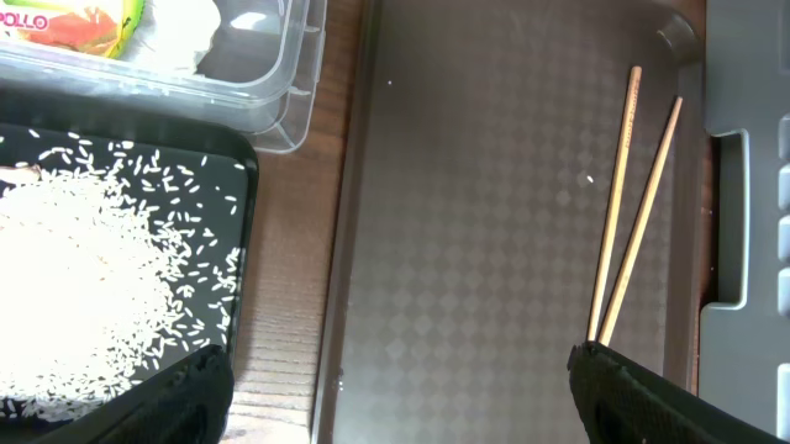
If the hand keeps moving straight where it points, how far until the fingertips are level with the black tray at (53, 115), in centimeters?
16.1 centimeters.
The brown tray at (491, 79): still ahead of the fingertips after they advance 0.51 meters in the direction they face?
No.
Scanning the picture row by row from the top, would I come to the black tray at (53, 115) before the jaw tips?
Yes.
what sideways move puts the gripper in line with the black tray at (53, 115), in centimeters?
Left 19.8 centimeters.
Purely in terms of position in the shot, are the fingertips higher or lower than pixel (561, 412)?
Higher.
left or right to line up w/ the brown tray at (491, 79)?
Right.
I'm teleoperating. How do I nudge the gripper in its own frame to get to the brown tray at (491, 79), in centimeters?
Right 7.3 centimeters, up 3.5 centimeters and forward 25.7 centimeters.
